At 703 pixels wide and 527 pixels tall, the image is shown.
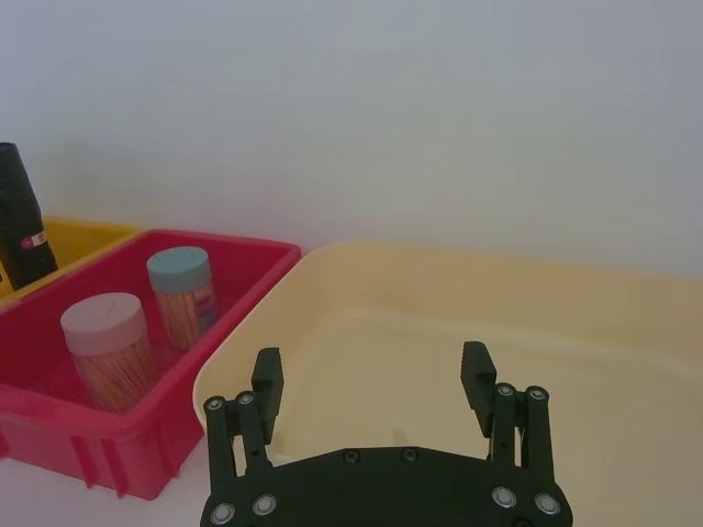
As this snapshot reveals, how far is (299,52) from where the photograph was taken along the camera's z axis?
35.7 cm

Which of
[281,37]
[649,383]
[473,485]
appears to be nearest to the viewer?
[473,485]

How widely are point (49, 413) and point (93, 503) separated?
0.070 m

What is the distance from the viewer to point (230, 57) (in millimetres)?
374

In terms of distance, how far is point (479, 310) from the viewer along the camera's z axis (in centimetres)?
37.9

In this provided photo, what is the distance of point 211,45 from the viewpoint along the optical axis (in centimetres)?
37.4

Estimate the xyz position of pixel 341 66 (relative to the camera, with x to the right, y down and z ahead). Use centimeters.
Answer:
(-1.0, -16.3, 35.4)

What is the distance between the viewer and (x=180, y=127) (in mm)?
413

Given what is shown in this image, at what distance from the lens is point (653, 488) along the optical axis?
25.1 centimetres

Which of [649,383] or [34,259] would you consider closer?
[649,383]

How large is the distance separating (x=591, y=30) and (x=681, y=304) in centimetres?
21.2

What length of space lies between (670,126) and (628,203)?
60mm

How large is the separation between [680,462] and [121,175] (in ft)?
1.729

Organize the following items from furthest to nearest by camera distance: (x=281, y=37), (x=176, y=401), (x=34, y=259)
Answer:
(x=34, y=259) > (x=281, y=37) > (x=176, y=401)

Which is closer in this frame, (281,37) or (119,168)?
(281,37)

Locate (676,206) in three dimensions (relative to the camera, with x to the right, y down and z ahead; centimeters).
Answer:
(24.8, -4.4, 32.8)

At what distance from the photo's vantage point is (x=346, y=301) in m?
0.410

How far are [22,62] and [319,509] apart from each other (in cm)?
52.7

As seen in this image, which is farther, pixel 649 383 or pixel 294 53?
pixel 294 53

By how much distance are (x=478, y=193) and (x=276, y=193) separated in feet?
0.617

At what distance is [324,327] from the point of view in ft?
1.284

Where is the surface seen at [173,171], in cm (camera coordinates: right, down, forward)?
(-18.2, -9.3, 43.4)

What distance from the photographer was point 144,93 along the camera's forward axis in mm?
408
